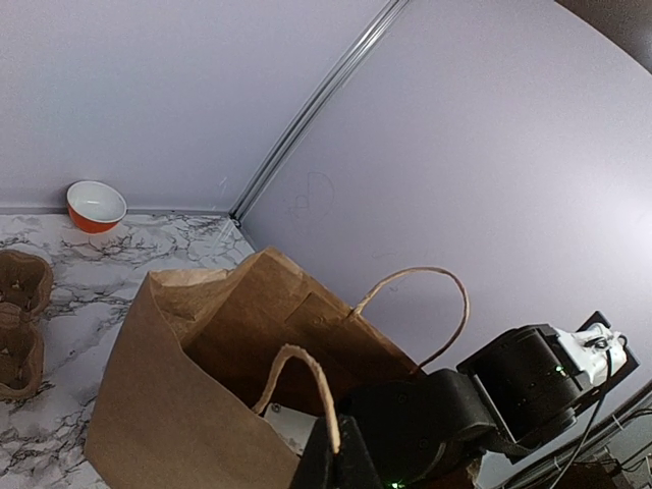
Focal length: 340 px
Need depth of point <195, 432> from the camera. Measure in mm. It's 166 mm away.
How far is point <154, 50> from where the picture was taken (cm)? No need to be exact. 45 cm, roughly.
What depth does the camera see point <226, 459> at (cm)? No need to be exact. Looks like 16 cm.
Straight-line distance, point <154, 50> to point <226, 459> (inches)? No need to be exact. 23 in or so.
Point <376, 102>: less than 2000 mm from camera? yep
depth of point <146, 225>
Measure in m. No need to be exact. Its depth is about 0.64 m.
